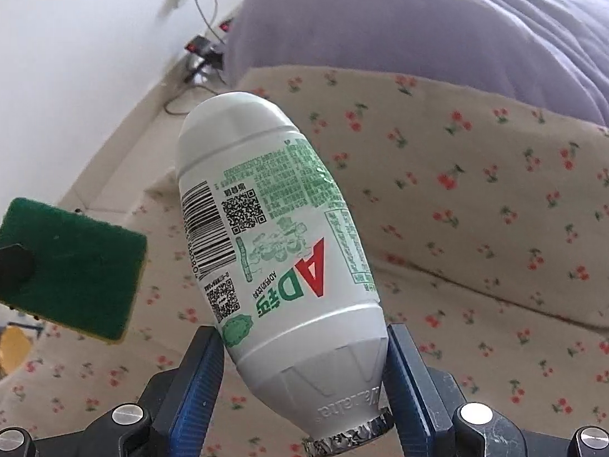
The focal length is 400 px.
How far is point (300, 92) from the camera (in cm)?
27.8
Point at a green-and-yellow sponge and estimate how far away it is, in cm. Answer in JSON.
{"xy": [81, 285], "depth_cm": 17.9}
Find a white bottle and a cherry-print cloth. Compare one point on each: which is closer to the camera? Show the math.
White bottle: at (279, 265), depth ≈ 9.7 cm
Cherry-print cloth: at (551, 262), depth ≈ 25.0 cm
Depths: 9.7 < 25.0
Closer to the camera: white bottle
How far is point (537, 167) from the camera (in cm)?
22.9
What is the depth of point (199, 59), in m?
1.29
